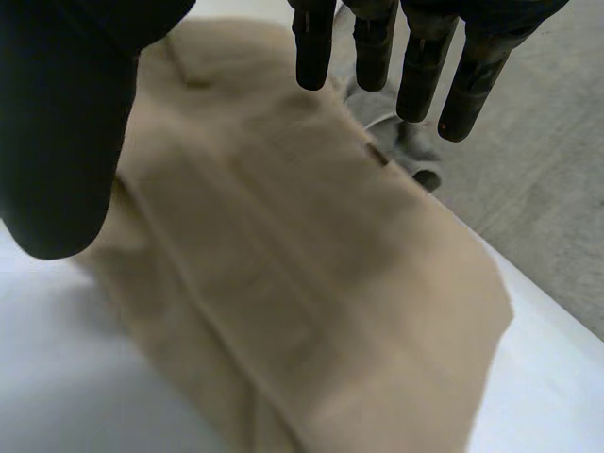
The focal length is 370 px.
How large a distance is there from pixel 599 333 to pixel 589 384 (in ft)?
0.878

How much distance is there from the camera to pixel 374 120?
1.978 feet

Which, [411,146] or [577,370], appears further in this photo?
[411,146]

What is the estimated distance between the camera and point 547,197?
1.930ft

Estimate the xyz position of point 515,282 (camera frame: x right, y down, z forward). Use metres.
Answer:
(0.297, 0.081, 0.506)

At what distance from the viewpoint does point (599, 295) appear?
0.541 m

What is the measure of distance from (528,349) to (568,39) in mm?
529

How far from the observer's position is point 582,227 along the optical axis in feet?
1.830

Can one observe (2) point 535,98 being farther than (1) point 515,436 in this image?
Yes

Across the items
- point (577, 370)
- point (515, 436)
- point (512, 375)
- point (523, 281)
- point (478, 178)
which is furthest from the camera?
point (478, 178)

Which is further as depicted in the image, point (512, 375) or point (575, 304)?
point (575, 304)

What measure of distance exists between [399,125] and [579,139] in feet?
0.892

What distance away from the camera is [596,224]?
547mm

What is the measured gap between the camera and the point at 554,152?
58.5cm

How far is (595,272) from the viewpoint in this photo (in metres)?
0.544

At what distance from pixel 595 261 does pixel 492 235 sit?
145mm

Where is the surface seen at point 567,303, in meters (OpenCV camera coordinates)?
(0.413, 0.123, 0.566)

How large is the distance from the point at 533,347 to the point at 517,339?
21mm

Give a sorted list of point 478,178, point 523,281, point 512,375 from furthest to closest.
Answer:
point 478,178
point 523,281
point 512,375

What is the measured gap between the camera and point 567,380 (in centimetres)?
31.1

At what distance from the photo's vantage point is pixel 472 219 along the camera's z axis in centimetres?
66.2

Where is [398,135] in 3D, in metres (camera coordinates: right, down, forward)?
(0.174, -0.154, 0.648)

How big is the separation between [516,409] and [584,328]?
0.420 meters
